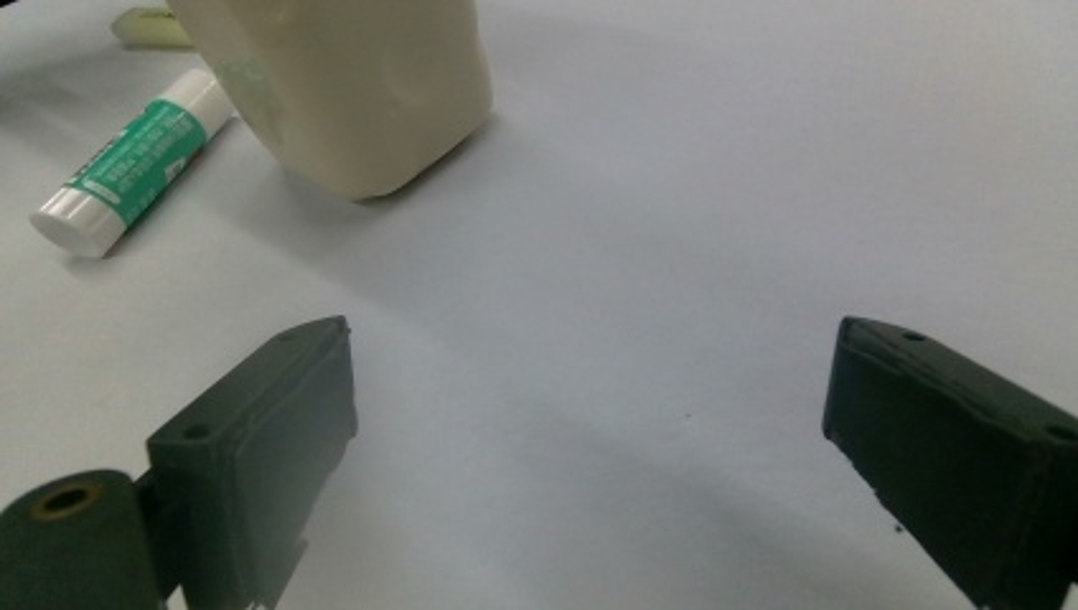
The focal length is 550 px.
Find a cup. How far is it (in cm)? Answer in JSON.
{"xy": [349, 82], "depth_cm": 17.0}
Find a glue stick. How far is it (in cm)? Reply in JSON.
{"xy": [136, 158], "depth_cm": 21.9}
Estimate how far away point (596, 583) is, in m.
0.121
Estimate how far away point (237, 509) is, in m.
0.061
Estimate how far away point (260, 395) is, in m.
0.069
